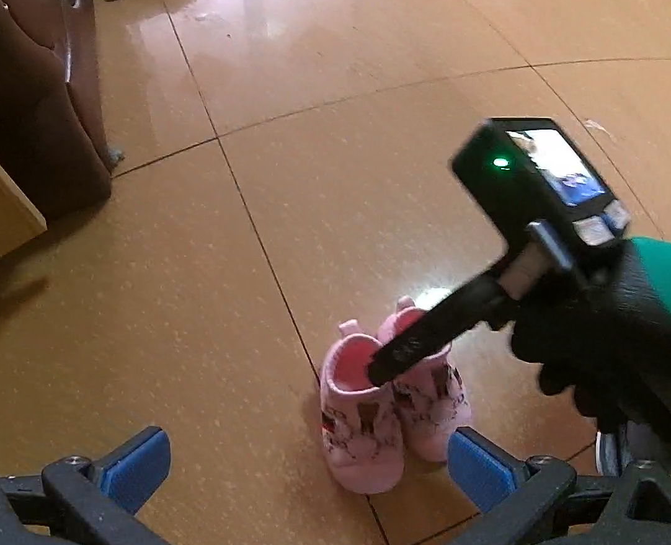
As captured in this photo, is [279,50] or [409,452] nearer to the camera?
[409,452]

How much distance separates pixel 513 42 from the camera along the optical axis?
0.641 metres

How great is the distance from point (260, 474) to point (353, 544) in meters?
0.101

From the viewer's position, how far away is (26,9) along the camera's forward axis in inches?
10.95

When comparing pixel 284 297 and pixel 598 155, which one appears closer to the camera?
pixel 284 297

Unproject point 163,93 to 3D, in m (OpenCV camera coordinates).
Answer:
(-0.227, -0.248, 0.566)

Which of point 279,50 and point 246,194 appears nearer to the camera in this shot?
point 246,194

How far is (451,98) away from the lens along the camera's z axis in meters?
0.568

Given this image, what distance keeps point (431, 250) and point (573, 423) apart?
8.87 inches

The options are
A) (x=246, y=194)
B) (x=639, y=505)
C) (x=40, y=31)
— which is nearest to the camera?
(x=639, y=505)

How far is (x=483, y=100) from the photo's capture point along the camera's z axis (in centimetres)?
56.9

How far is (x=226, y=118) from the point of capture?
542 millimetres

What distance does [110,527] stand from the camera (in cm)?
6.3

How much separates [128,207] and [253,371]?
242mm

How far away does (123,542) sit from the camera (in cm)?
5.9

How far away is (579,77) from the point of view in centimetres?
61.6

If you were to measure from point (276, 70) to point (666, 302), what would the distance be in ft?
1.831

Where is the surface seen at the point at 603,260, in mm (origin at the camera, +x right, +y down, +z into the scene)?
(112, -8, 170)

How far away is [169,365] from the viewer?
406 millimetres

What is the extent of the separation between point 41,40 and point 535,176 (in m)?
0.402

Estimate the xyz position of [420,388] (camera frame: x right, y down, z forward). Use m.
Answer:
(0.068, 0.091, 0.356)

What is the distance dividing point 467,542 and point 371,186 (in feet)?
1.497

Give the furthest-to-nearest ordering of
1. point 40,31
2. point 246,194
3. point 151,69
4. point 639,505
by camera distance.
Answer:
point 151,69 > point 246,194 > point 40,31 > point 639,505
